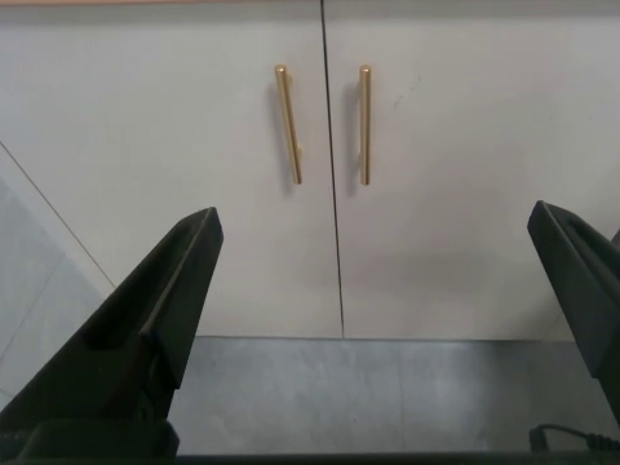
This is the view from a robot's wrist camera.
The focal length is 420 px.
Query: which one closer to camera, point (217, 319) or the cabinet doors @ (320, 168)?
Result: The cabinet doors @ (320, 168)
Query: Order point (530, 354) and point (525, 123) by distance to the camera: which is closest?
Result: Point (525, 123)
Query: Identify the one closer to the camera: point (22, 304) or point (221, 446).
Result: Point (22, 304)
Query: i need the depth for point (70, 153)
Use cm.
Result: 49cm
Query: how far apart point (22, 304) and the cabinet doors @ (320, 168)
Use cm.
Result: 46cm
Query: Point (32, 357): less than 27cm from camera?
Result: No
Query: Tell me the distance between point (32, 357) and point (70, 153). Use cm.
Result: 32cm
